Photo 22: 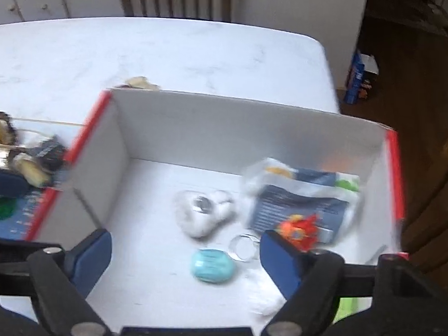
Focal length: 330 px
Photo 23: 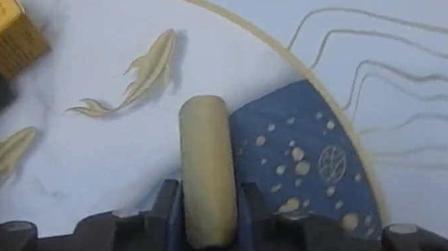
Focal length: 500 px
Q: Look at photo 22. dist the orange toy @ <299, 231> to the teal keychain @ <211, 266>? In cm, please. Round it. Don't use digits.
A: Nine centimetres.
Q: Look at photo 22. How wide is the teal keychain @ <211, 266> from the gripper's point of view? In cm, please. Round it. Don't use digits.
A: Four centimetres.
